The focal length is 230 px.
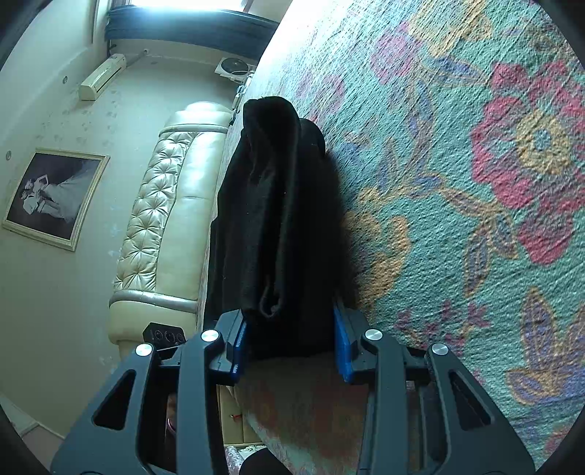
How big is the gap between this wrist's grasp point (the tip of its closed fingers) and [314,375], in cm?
6.6

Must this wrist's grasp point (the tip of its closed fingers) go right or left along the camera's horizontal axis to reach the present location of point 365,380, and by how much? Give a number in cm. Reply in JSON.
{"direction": "right", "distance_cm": 2.6}

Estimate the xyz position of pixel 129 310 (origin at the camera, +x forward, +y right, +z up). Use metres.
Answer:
(1.007, -0.961, -0.396)

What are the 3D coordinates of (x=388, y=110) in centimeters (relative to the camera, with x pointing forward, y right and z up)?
(11.2, 5.7, 8.0)

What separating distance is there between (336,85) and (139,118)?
8.020ft

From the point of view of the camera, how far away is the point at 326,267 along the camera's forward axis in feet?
0.415

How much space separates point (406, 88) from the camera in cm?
9.8

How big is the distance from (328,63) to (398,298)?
0.251 metres

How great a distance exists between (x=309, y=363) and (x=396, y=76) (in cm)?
21.2

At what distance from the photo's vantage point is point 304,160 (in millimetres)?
139

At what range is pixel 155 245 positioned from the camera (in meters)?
1.175

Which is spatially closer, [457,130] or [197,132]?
[457,130]

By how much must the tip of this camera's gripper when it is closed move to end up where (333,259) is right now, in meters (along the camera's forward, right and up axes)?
(0.003, 0.022, 0.026)

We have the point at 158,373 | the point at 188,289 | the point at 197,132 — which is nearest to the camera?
the point at 158,373

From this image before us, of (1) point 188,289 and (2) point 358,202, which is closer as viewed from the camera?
(2) point 358,202

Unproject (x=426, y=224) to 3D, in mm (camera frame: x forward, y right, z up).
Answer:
(91, 61, 8)

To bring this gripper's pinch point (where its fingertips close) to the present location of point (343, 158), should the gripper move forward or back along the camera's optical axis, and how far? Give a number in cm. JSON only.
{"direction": "forward", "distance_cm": 2.8}

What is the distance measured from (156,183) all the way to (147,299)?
0.787 metres

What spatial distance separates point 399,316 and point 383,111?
0.120m

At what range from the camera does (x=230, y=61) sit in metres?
2.027

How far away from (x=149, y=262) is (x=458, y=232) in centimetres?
141.9

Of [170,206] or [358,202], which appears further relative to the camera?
[170,206]

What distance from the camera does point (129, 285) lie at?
3.528 feet

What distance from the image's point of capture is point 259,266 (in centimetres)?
11.9

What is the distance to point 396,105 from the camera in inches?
4.14

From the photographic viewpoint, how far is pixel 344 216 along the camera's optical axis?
0.151m

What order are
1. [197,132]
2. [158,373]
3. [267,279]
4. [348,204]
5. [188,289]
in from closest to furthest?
[158,373], [267,279], [348,204], [188,289], [197,132]
